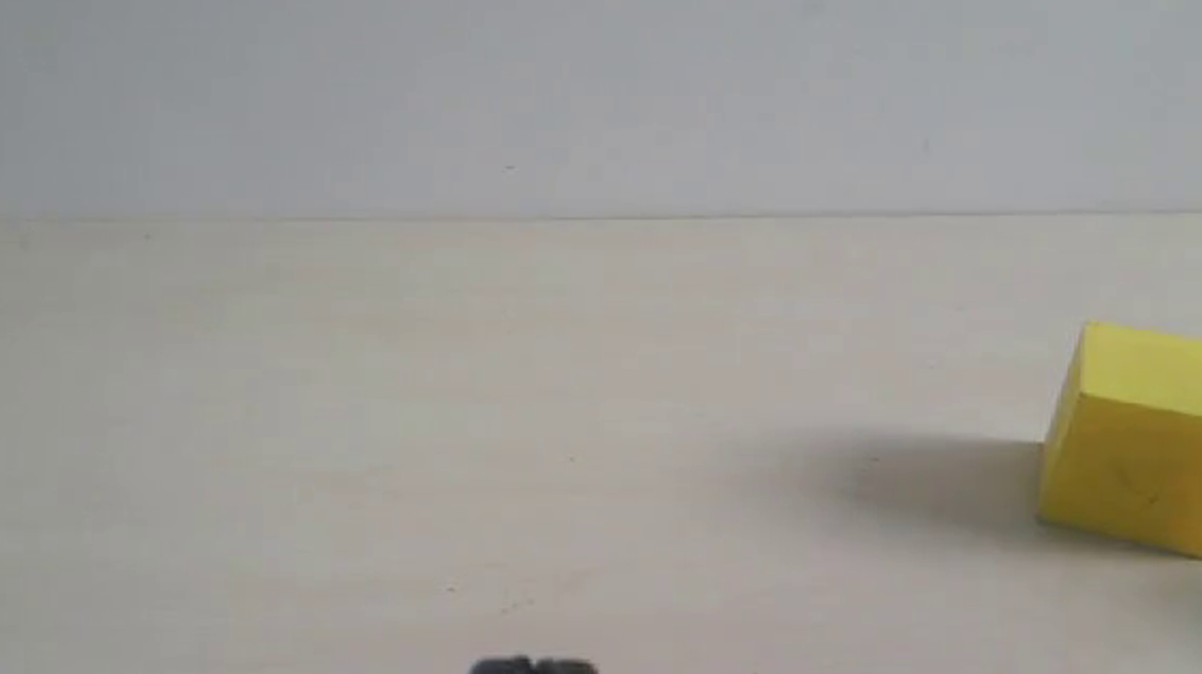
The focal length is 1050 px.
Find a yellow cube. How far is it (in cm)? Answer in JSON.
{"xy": [1134, 438], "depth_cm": 38.5}
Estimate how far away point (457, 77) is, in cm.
61.6
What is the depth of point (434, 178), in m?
0.653
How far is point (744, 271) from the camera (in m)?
0.603
